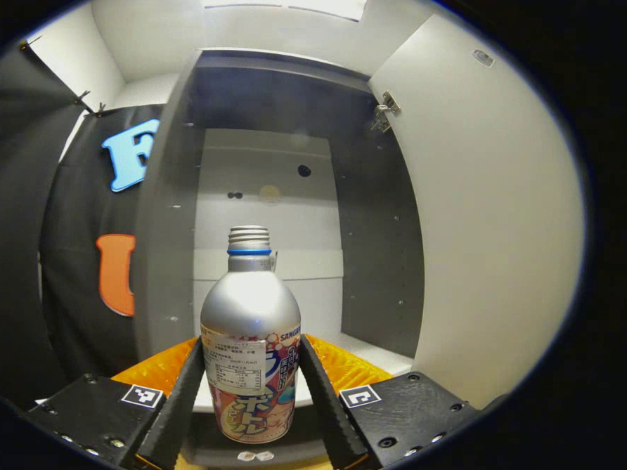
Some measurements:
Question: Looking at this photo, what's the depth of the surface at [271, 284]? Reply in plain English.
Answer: Roughly 11.5 centimetres from the viewpoint.

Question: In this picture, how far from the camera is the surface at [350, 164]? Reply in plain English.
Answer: The depth is 50.5 centimetres.

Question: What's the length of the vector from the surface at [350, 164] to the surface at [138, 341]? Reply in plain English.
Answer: I'd say 53.4 centimetres.

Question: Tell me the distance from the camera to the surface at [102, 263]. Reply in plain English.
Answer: 43.5 centimetres.

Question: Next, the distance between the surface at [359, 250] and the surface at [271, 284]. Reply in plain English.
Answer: It comes to 37.4 centimetres.

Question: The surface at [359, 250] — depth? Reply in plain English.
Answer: Somewhere near 46.9 centimetres.

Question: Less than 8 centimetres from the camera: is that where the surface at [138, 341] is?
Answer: no

